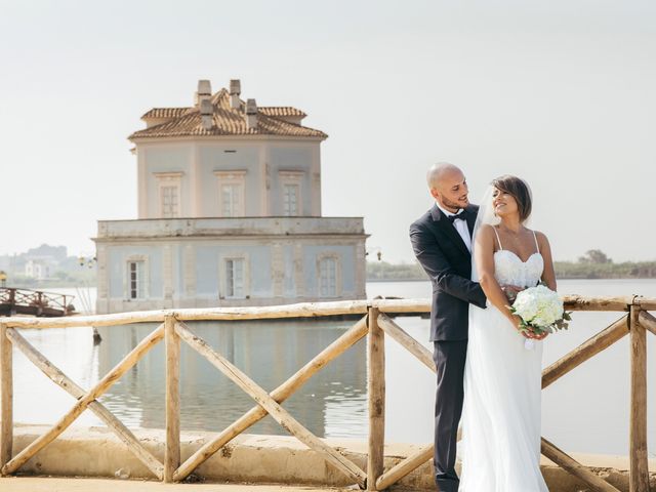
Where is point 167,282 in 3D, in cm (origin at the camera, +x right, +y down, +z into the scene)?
(-668, 152, 4797)

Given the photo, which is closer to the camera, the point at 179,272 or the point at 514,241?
the point at 514,241

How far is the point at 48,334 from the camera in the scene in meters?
45.3

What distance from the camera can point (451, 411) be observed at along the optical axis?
5.49 metres

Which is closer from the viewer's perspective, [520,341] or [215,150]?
[520,341]

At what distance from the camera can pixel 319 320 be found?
4428cm

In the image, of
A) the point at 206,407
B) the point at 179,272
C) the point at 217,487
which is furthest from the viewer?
the point at 179,272

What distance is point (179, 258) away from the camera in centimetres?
4784

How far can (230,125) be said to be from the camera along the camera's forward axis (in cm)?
5131

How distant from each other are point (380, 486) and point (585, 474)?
3.57 feet

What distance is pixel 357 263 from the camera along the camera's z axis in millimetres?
48406

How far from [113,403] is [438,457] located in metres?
15.3

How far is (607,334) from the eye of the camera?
18.4 feet

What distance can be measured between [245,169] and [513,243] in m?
45.6

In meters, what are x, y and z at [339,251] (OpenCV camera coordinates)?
(0.49, 0.24, 48.16)

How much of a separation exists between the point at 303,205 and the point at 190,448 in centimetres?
4489

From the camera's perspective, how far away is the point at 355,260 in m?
48.4

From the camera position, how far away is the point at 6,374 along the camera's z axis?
7.36 m

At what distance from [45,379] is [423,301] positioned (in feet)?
68.3

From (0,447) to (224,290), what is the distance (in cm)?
4088

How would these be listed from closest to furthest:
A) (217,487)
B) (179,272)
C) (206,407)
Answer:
1. (217,487)
2. (206,407)
3. (179,272)

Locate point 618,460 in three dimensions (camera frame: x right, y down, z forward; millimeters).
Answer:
(1507, 1114, 5973)
